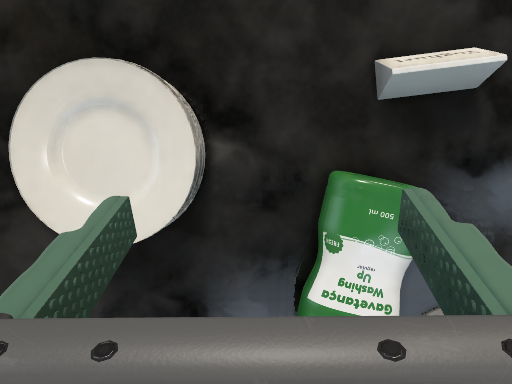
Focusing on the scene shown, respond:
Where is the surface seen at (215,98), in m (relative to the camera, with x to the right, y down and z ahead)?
(-0.033, -0.077, 0.323)

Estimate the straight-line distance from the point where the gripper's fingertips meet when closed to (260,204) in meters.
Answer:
0.170

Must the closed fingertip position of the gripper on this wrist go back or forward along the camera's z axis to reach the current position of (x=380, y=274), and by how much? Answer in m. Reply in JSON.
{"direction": "forward", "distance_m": 0.127}

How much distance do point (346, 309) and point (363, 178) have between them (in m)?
0.099

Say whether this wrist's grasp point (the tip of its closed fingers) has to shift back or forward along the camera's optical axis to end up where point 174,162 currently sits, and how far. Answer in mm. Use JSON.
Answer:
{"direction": "forward", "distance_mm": 127}

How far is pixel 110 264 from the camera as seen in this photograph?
0.469ft

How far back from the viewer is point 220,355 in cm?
6.8

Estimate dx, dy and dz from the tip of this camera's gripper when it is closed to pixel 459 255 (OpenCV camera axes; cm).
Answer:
(5.6, 0.9, -5.1)

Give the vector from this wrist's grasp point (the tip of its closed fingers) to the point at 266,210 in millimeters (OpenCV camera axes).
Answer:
(6, 7, 171)

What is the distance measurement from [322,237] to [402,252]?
5.9 cm

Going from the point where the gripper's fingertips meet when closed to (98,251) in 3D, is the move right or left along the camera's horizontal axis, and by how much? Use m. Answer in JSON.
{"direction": "left", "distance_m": 0.057}

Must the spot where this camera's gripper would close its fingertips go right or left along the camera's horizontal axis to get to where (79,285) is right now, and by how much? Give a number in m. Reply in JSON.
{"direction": "left", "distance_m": 0.058}

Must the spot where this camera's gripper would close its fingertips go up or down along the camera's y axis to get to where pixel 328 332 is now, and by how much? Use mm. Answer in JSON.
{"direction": "down", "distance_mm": 17}

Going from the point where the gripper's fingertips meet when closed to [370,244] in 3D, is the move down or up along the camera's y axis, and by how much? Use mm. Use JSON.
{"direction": "down", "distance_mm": 29}

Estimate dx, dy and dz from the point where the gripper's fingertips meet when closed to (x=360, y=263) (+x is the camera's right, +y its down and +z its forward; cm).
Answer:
(7.4, 4.4, 12.6)

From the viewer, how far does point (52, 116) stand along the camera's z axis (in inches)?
11.36

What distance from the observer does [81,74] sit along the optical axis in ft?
0.927

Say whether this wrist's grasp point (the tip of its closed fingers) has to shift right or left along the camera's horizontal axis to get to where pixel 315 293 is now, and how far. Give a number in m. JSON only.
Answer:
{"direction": "right", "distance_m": 0.043}

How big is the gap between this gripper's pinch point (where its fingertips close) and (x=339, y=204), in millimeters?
137
